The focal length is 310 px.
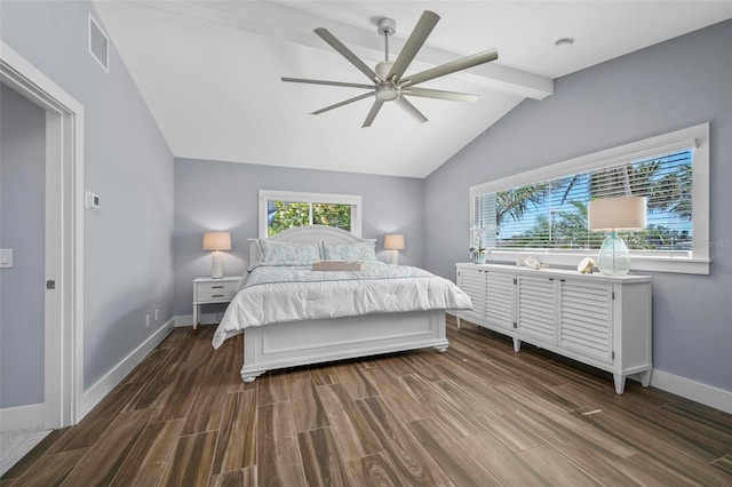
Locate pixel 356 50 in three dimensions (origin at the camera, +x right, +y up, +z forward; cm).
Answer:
(-8, 165, 263)

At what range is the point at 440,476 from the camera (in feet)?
4.86

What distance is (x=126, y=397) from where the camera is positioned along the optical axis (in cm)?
228

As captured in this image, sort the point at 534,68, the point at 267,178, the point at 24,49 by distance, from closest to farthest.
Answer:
the point at 24,49 < the point at 534,68 < the point at 267,178

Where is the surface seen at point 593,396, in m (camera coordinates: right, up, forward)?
(1.68, -1.13, 2.28)

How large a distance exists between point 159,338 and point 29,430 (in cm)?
174

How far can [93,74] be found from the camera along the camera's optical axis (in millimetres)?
2223

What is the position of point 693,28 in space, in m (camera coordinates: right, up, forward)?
(2.39, 1.57, 2.24)

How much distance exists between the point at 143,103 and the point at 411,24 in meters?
2.85

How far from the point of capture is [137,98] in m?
3.10

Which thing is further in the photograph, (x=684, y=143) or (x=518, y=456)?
(x=684, y=143)

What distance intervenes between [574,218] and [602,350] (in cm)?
141

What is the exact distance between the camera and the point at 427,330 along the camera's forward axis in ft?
10.5

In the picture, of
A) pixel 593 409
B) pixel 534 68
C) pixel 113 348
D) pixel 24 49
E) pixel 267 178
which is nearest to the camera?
pixel 24 49

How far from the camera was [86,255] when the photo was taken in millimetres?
2104

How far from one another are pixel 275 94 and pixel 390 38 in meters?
1.42

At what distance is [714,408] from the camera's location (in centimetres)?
212

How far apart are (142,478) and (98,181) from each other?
1999 millimetres

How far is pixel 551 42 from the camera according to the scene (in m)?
2.64

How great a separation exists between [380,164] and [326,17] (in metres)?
2.77

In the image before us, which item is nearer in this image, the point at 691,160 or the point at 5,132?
the point at 5,132

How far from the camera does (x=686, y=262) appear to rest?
2.29m

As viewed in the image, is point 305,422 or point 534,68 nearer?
point 305,422
